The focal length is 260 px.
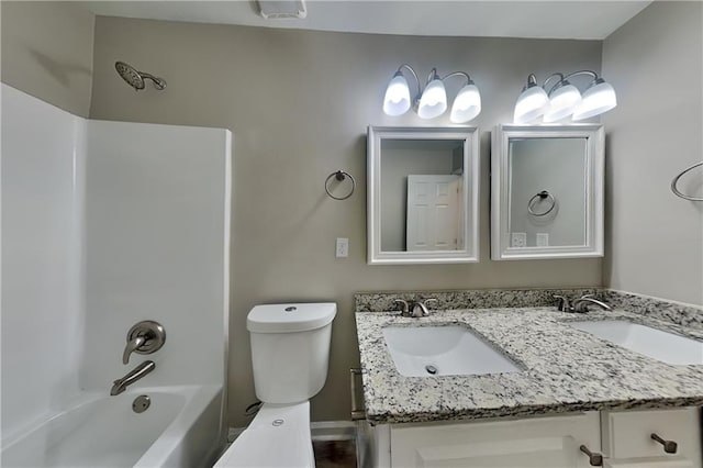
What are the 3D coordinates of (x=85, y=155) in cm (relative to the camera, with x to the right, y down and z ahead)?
(-128, -38, 124)

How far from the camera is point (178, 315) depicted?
1.29m

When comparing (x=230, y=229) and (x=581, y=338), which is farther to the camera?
(x=230, y=229)

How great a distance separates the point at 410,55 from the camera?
4.59 ft

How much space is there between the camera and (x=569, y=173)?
1396 mm

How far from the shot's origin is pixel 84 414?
45.0 inches

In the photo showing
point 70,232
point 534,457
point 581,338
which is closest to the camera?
point 534,457

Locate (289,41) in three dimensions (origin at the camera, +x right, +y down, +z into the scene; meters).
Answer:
(-0.33, -1.02, 1.36)

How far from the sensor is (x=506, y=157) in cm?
137

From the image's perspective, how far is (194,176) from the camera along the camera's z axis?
129 centimetres

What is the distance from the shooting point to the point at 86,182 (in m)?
1.24

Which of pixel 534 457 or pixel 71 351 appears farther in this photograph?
pixel 71 351

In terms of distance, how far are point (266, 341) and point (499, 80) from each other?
1.80m

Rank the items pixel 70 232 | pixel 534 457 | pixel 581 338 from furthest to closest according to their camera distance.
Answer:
pixel 70 232, pixel 581 338, pixel 534 457

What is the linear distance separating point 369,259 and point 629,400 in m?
0.95

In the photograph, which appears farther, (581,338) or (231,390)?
(231,390)

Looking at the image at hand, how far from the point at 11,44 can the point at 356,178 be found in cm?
149

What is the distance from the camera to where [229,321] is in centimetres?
134

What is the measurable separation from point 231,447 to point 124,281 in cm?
93

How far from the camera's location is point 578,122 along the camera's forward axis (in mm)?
1440

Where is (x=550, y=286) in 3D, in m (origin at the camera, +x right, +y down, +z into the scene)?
(1.11, 0.29, 1.44)

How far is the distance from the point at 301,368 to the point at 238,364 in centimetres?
43

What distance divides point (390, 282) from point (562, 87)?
129cm
